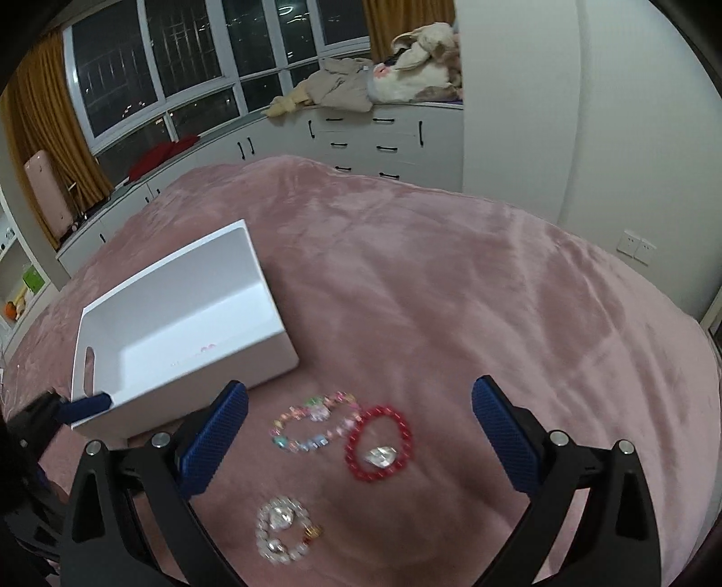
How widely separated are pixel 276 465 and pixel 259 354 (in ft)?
0.358

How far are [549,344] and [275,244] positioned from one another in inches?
15.81

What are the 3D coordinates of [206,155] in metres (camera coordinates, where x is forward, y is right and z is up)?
(1.364, -0.967, 0.905)

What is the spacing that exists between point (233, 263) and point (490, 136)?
86.1 cm

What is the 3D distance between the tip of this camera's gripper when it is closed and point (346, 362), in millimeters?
155

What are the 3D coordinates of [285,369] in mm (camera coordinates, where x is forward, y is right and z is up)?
(285, -82, -75)

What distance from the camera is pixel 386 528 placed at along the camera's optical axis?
0.170 meters

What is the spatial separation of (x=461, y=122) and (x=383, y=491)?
4.375 ft

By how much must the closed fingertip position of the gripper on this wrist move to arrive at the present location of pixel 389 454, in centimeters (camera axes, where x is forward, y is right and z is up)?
(8.9, 2.4, -10.0)

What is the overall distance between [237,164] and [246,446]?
842 millimetres

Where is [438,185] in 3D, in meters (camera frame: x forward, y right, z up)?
(1.334, 0.408, 0.602)

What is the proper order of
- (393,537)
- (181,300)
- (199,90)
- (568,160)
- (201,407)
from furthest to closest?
(199,90), (568,160), (181,300), (201,407), (393,537)

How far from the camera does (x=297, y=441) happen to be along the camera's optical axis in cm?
23.5

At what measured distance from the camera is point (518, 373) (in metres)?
0.220

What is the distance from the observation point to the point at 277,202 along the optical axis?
0.551 meters

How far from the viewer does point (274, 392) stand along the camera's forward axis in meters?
0.277

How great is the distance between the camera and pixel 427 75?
909mm

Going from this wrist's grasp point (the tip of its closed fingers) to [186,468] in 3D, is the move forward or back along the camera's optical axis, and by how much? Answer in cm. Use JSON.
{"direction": "back", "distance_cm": 7.4}

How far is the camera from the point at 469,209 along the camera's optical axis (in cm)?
41.5

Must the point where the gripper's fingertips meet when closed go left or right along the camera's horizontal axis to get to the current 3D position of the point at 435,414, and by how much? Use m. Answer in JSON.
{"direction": "right", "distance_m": 0.064}

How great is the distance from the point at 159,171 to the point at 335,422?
5.647 ft

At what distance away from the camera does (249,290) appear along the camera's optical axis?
0.377 m

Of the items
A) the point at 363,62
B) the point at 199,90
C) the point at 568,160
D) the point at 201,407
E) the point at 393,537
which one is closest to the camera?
the point at 393,537

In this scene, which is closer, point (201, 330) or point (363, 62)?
point (201, 330)

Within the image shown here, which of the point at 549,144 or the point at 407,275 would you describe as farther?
the point at 549,144

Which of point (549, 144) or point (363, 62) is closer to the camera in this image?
point (549, 144)

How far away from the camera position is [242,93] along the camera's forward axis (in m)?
1.793
